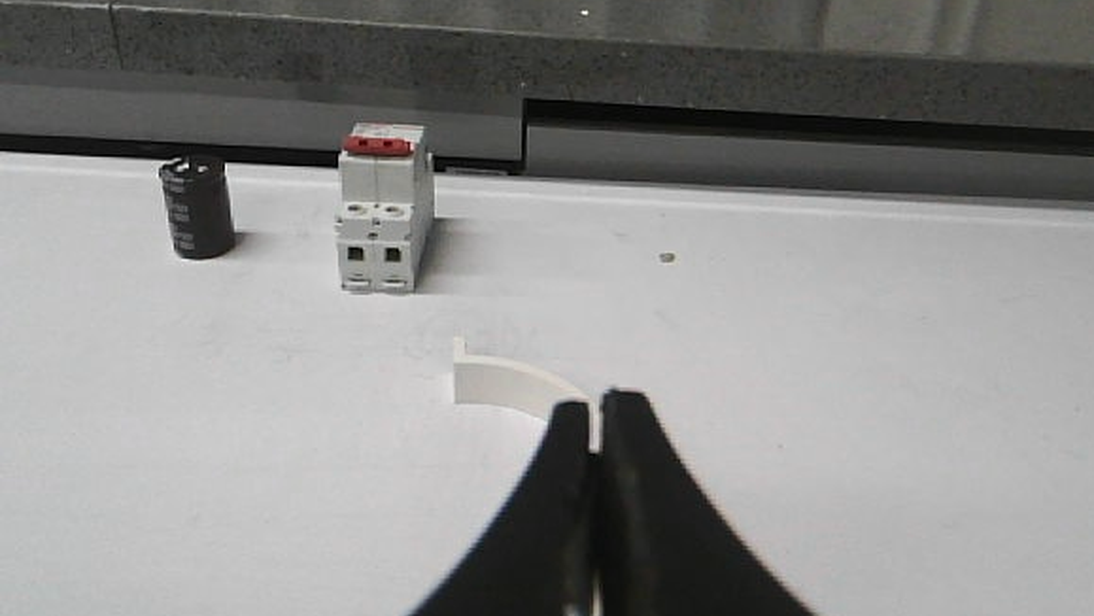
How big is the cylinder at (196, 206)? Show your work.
Physical size ≈ 5.3 cm
Edge pixels: (189, 155), (204, 258)
Size in the image = √((204 - 189)² + (258 - 155)²) = 104 px
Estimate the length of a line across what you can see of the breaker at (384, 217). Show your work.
Physical size ≈ 8.4 cm
Edge pixels: (384, 123), (384, 291)
Size in the image = 291 - 123 = 168 px
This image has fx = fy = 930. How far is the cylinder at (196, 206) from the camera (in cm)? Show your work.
Depth = focal length × physical size / size in the image = 930 × 5.3 / 104 = 47.4 cm
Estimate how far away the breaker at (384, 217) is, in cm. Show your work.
Depth = focal length × physical size / size in the image = 930 × 8.4 / 168 = 46.5 cm
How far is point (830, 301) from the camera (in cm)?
48.8
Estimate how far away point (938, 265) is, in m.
0.530
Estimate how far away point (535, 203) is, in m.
0.562
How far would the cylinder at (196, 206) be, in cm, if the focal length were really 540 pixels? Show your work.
Depth = focal length × physical size / size in the image = 540 × 5.3 / 104 = 27.5 cm
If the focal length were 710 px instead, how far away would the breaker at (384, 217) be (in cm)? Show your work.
Depth = focal length × physical size / size in the image = 710 × 8.4 / 168 = 35.5 cm
